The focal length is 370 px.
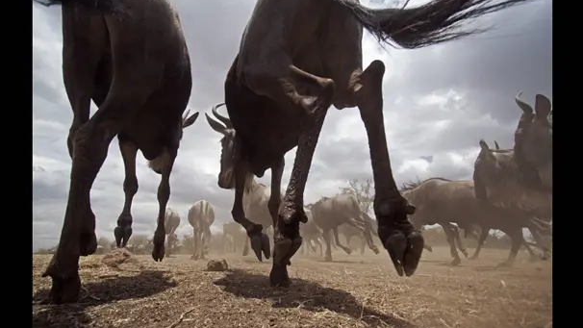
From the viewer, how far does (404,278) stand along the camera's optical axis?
272cm

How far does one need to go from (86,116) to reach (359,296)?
2480 mm

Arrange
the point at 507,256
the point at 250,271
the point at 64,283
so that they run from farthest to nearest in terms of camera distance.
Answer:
1. the point at 250,271
2. the point at 64,283
3. the point at 507,256

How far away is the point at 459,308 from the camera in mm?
1826

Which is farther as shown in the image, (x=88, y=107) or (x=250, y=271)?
(x=250, y=271)

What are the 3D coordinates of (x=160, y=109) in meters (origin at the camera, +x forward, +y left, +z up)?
(3.69, 1.31, 0.55)

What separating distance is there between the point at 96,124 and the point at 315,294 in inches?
75.3

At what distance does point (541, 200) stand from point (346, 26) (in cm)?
177

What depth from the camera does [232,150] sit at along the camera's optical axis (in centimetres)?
490

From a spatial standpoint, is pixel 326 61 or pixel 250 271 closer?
pixel 326 61

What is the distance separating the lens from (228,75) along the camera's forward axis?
3925 mm

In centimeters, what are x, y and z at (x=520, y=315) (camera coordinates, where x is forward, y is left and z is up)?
(141, -88, -58)

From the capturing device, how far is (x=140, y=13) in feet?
9.27

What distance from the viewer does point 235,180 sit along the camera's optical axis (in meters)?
4.72

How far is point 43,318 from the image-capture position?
75.5 inches

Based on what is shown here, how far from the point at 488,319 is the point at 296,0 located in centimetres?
226

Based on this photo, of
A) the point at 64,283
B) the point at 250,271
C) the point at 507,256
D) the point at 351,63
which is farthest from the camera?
the point at 250,271

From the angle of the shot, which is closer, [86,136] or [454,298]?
[454,298]

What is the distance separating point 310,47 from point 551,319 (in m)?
2.19

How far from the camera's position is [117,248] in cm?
468

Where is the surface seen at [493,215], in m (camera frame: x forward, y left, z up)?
(3.61, -1.98, -0.51)

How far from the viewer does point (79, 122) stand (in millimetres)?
2910

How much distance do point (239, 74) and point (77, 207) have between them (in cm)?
159
